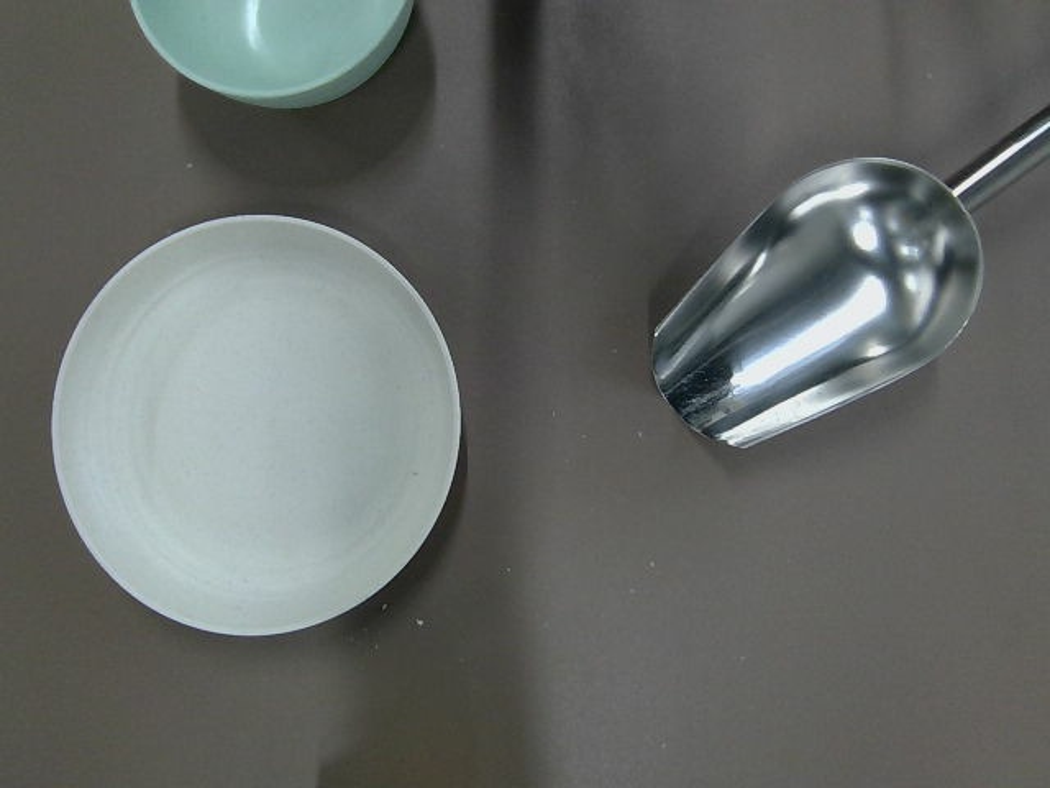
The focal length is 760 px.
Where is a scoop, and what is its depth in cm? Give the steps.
Pixel: (850, 279)
Edges: (815, 170), (914, 369)
Size in the image = √((914 - 815)² + (369 - 170)²) = 222 px
True size ≈ 10.0 cm
Distance = focal length × true size / size in the image = 760 × 10.0 / 222 = 34.2 cm
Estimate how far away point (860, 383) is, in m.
0.345
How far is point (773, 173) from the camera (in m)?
0.377
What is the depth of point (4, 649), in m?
0.392
